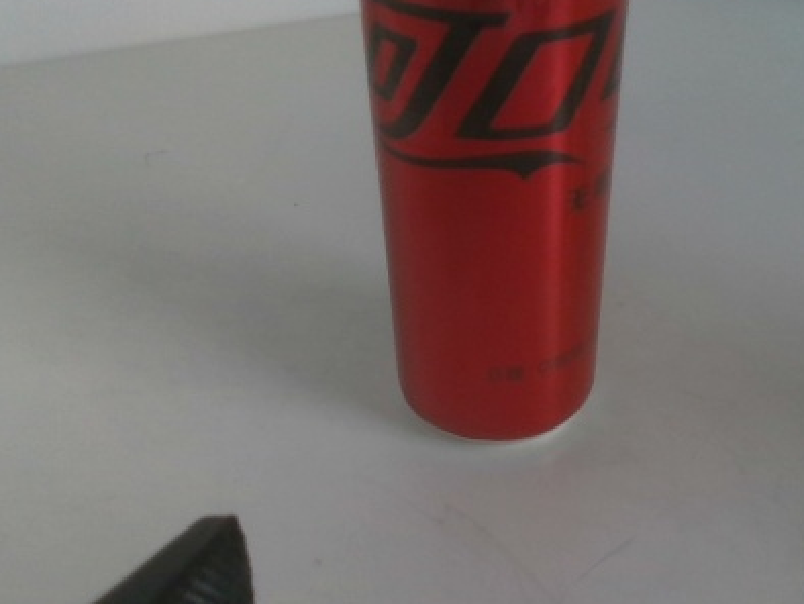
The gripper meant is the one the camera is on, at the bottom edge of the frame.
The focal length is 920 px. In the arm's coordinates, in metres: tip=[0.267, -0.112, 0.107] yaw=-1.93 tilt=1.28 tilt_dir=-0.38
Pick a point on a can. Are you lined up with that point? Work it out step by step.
Can: at (496, 196)
Spot straight below the gripper: below the image
Error right in the image ≈ -0.005 m
Error up in the image ≈ 0.093 m
Image right, in the arm's axes = (cos(yaw), sin(yaw)) = (cos(-1.93), sin(-1.93)) = (-0.352, -0.936)
Image up, in the arm's axes = (-sin(yaw), cos(yaw)) = (0.936, -0.352)
Move = error right × image right + error up × image up = -0.005 × (-0.352, -0.936) + 0.093 × (0.936, -0.352) = (0.089, -0.028) m
Goal = tip + move = (0.267, -0.112) + (0.089, -0.028) = (0.356, -0.140) m
Distance to move = √(0.089² + (-0.028)²) = 0.093 m
Lined up (within 0.02 m)? 0.093 ≥ 0.02, so no
